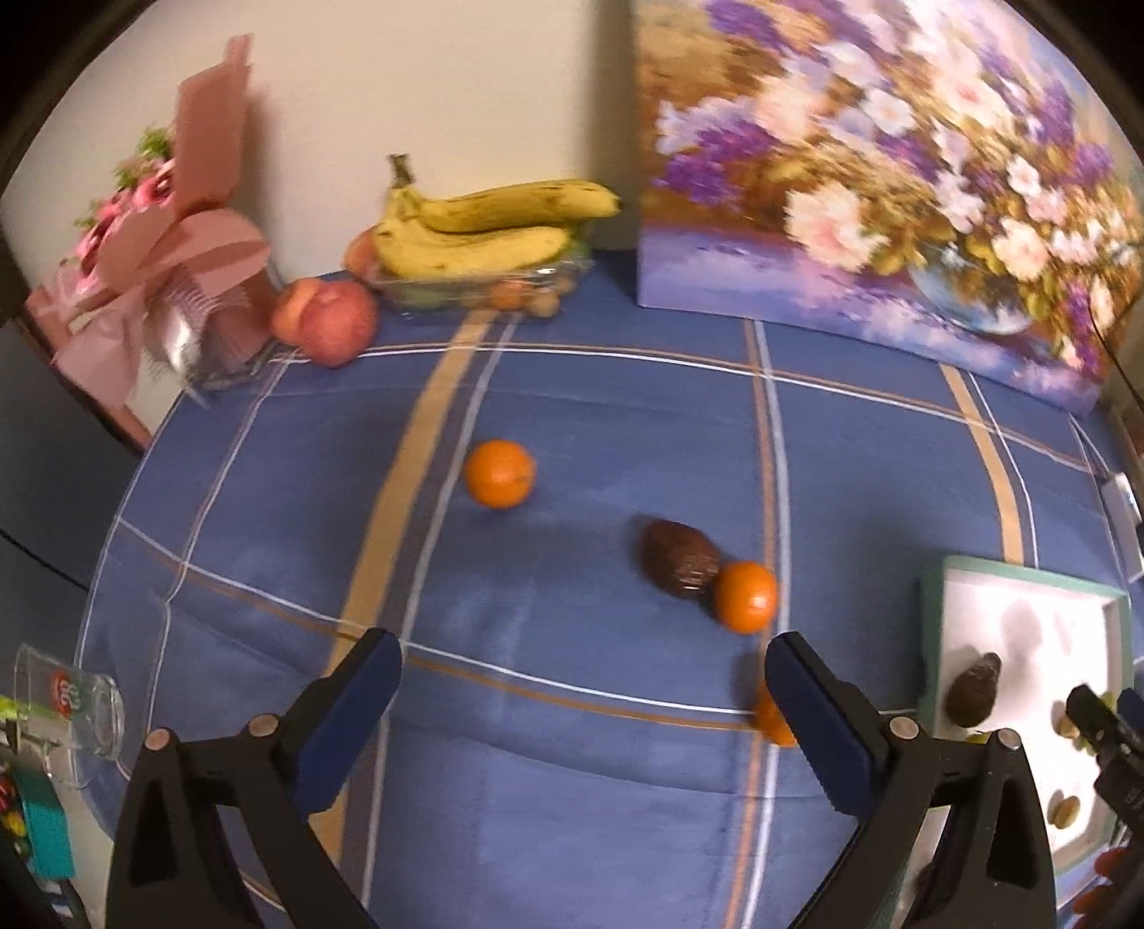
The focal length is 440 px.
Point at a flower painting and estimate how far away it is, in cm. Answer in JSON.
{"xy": [796, 204], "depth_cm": 23.9}
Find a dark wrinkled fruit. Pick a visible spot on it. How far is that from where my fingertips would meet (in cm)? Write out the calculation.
Where the fingertips would meet: at (577, 616), depth ≈ 13.1 cm
Dark wrinkled fruit: at (677, 556), depth ≈ 20.7 cm
Ahead = object depth - fingertip depth = 20.7 - 13.1 = 7.6 cm
Right of the fingertips ≈ 4.8 cm
Down from the fingertips ≈ -0.9 cm
Total distance = √(ahead² + right² + down²) = √(7.6² + 4.8² + (-0.9)²) = 9.0 cm
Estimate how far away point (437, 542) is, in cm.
24.5
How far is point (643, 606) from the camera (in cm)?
22.0
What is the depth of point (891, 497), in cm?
23.3
